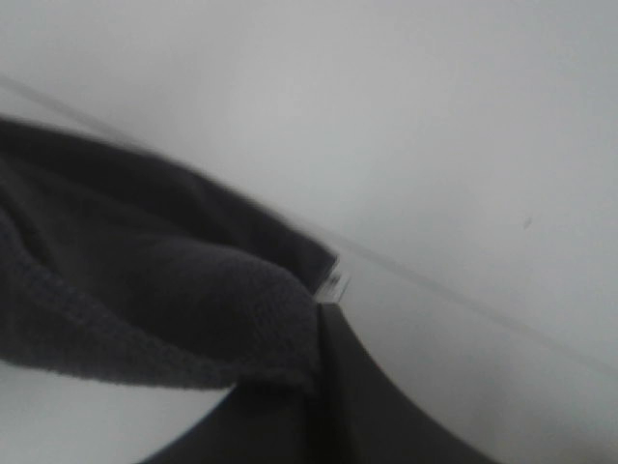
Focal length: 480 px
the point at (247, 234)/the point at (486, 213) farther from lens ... the point at (486, 213)
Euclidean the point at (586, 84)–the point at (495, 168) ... 17 cm
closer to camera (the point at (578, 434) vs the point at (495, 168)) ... the point at (578, 434)
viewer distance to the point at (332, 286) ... 36 cm
